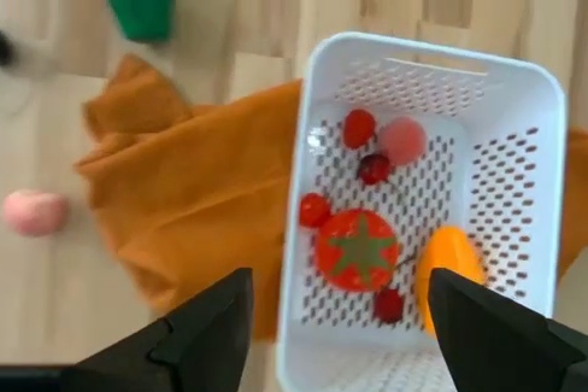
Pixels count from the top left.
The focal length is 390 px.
**Question:** Suppose the pale pink ball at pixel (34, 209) gets nudged to the left in the picture; would it end up more centred?
**Answer:** no

**Question:** To widen the gap between the red toy tomato at pixel (357, 246) and the pale pink ball by moving only the pale pink ball, should it be shoved right or left in the image?
**Answer:** left

